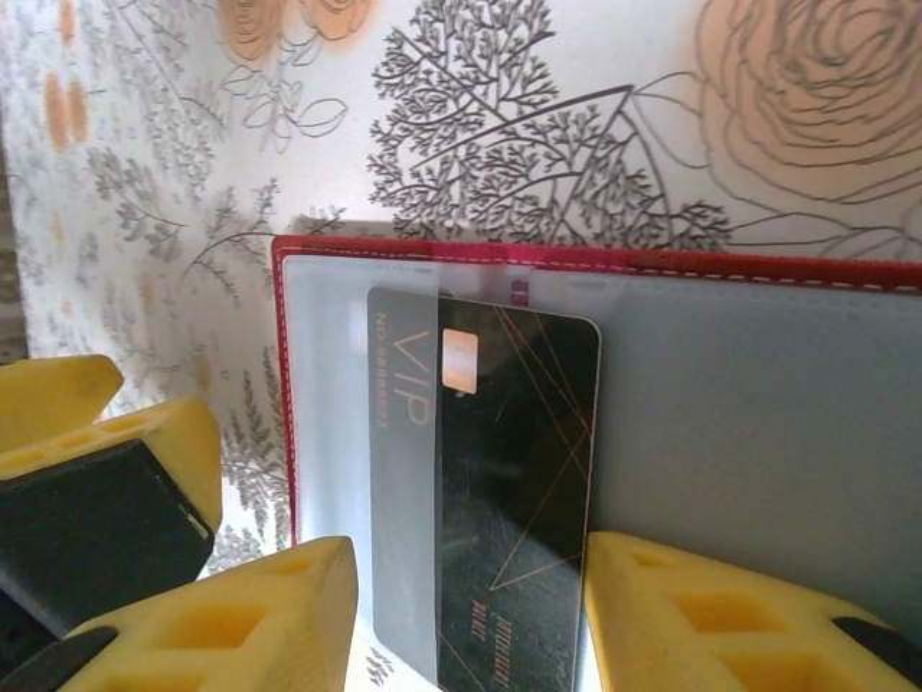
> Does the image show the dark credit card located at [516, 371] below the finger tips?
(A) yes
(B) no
(B) no
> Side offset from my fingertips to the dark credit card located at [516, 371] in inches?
Right 0.3 inches.
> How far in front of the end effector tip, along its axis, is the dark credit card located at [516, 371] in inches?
0.6 inches.
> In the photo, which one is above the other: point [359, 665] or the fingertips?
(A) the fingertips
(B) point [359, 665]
(A) the fingertips
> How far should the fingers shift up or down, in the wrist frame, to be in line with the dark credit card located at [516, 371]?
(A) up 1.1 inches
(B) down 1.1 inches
(A) up 1.1 inches
